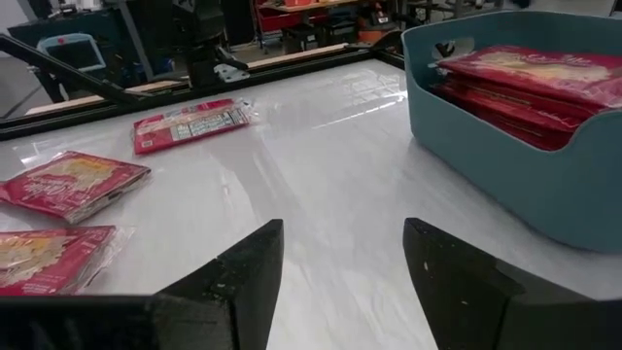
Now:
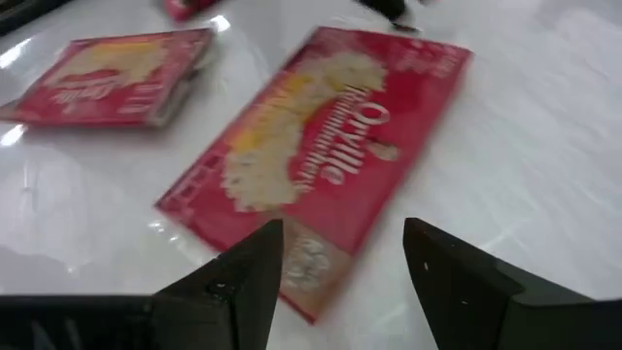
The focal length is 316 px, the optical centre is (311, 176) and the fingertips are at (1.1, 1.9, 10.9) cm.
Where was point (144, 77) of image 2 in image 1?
[86, 188]
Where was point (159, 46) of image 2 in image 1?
[111, 170]
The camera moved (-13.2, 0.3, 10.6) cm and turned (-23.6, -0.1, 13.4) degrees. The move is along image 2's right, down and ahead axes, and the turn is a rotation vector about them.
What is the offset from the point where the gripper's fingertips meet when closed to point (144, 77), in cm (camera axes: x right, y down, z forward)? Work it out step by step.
Same point in image 1: (86, 188)
Lens distortion: small
Corrected for the turn = (86, 188) rotated by (23.6, 0.1, -13.4) degrees = (72, 110)
Parallax in x = 72 − 144 = -72 px
Pixels from centre = 72 − 311 = -239 px
Depth = (focal length × move right − pixels from centre × move ahead) / parallax = (316 × (-13.2) − (-239) × 10.6) / (-72) = (-4171.2 − (-2533.4)) / (-72) = -1637.8 / (-72) = 22.7 cm
Right of the camera ≈ -12.1 cm
Down from the camera ≈ -7.2 cm
From the fingertips = (right, down, depth) − fingertips = (-12.1, -7.2, 22.7) − (1.1, 1.9, 10.9) = (-13.2, -9.1, 11.8) cm
Between the fingers? no
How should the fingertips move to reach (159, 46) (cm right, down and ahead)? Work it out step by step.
Same point in image 1: (111, 170)
Lens distortion: small
Corrected for the turn = (111, 170) rotated by (23.6, 0.1, -13.4) degrees = (87, 85)
Parallax in x = 87 − 159 = -72 px
Pixels from centre = 87 − 311 = -224 px
Depth = (focal length × move right − pixels from centre × move ahead) / parallax = (316 × (-13.2) − (-224) × 10.6) / (-72) = (-4171.2 − (-2374.4)) / (-72) = -1796.8 / (-72) = 25.0 cm
Right of the camera ≈ -12.2 cm
Down from the camera ≈ -10.4 cm
From the fingertips = (right, down, depth) − fingertips = (-12.2, -10.4, 25.0) − (1.1, 1.9, 10.9) = (-13.3, -12.3, 14.1) cm
Between the fingers? no
